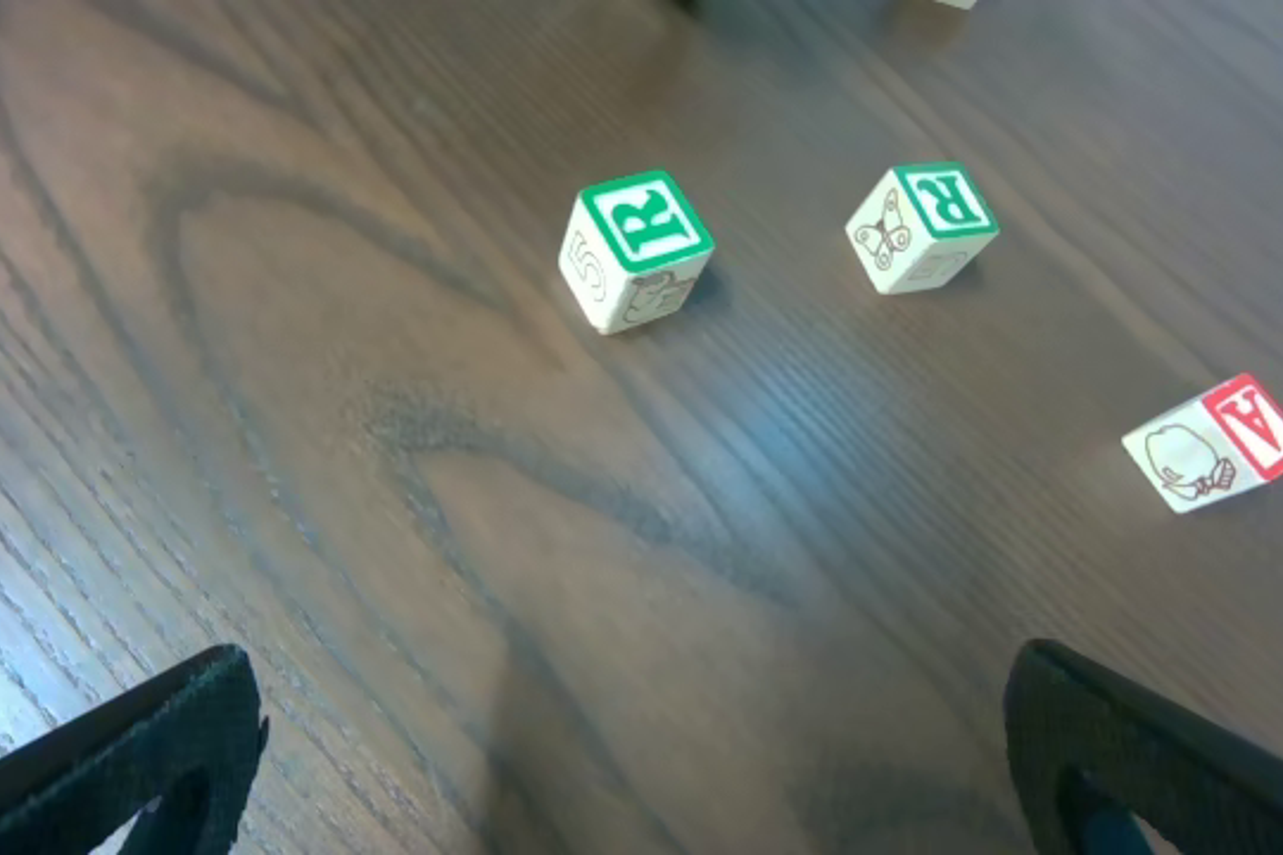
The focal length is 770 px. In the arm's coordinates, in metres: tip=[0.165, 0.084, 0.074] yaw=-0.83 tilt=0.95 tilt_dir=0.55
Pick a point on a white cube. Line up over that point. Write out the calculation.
White cube: at (1222, 447)
Where the gripper would land: (521, 763)
Error right in the picture ≈ 0.202 m
Error up in the picture ≈ 0.089 m
Picture right, in the arm's axes = (cos(yaw), sin(yaw)) = (cos(-0.83), sin(-0.83)) = (0.675, -0.738)
Picture up, in the arm's axes = (-sin(yaw), cos(yaw)) = (0.738, 0.675)
Move = error right · picture right + error up · picture up = 0.202 · (0.675, -0.738) + 0.089 · (0.738, 0.675) = (0.202, -0.089) m
New position = tip + move = (0.165, 0.084) + (0.202, -0.089) = (0.367, -0.005) m
Distance to move = √(0.202² + (-0.089)²) = 0.221 m
Lined up to begin with (within 0.02 m)? 0.221 ≥ 0.02, so no
